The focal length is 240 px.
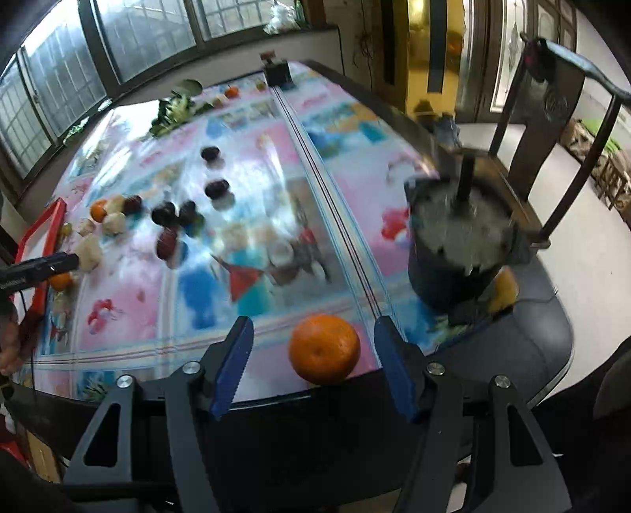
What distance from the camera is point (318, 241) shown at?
0.180m

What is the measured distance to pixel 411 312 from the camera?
0.140m

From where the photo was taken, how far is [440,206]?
0.110 meters

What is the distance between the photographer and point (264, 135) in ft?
0.948

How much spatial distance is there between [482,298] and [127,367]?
267 millimetres

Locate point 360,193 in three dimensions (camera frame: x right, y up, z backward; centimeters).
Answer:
(4.1, 5.7, -20.0)

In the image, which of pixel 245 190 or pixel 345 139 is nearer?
pixel 245 190

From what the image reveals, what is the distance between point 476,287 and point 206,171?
11.59 inches

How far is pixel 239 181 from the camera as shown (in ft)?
0.781

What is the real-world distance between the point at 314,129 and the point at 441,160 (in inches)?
6.28

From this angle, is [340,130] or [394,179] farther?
[340,130]

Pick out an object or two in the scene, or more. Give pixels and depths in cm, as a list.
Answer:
- table (513, 347): 10.8 cm

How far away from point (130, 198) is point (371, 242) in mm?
295

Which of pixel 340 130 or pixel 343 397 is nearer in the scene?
pixel 343 397

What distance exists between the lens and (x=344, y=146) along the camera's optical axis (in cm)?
24.2

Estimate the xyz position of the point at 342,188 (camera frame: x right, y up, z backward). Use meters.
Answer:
(0.027, 0.064, -0.208)

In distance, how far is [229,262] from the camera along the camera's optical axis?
0.181 metres

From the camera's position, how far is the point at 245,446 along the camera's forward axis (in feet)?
0.350
